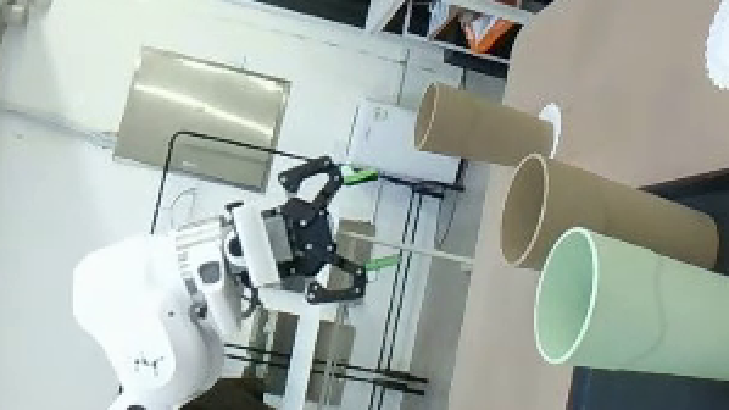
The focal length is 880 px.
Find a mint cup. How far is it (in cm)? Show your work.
Location: (620, 308)
Edge pixels: (656, 372), (668, 260)
Span in pixels = √((668 - 656)² + (372 - 260)²) = 113 px
Actual span ≈ 7.1 cm
Depth = focal length × actual span / span in pixels = 880 × 7.1 / 113 = 55.3 cm
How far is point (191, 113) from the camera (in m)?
4.343
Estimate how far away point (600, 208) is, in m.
0.642
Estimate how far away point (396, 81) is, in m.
4.620
